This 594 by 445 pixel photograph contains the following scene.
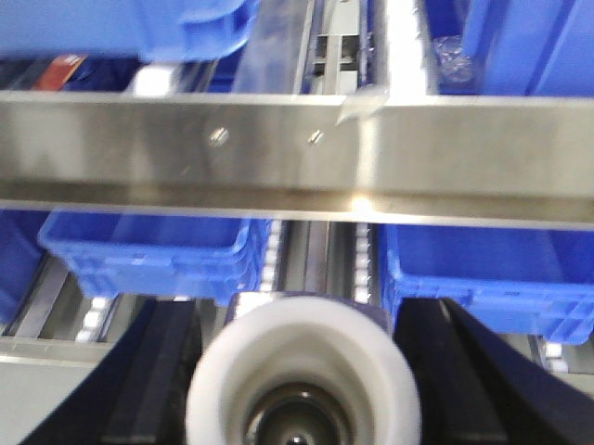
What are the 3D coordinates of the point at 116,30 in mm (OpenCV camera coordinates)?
(-113, -112, 286)

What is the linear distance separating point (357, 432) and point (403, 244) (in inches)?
30.86

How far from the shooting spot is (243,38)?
300 millimetres

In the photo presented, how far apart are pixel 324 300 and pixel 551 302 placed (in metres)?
0.737

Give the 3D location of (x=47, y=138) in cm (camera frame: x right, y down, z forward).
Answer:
(-16.0, -4.5, 29.4)

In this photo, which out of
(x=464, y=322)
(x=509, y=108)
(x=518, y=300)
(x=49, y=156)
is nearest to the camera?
(x=464, y=322)

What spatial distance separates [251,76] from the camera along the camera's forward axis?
0.301 meters

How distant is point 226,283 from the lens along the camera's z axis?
777 mm

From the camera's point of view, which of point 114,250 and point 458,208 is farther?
point 114,250

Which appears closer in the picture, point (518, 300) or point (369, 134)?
point (369, 134)

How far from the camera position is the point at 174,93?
0.280 m

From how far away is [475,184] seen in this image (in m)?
0.290

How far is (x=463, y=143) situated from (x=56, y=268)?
0.863 m

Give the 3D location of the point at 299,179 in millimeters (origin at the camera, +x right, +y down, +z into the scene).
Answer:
(2, -19, 297)

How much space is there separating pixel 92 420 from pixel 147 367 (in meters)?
0.014

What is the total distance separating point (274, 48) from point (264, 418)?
278 millimetres

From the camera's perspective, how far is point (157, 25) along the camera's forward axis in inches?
11.44

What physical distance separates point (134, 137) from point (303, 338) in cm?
22.4

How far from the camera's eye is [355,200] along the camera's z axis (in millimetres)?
309

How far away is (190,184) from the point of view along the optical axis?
307mm

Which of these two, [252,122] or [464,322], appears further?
[252,122]

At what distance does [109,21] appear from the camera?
28.0 centimetres

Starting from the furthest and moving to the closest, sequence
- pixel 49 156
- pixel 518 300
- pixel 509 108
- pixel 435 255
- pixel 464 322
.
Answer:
pixel 435 255 → pixel 518 300 → pixel 49 156 → pixel 509 108 → pixel 464 322
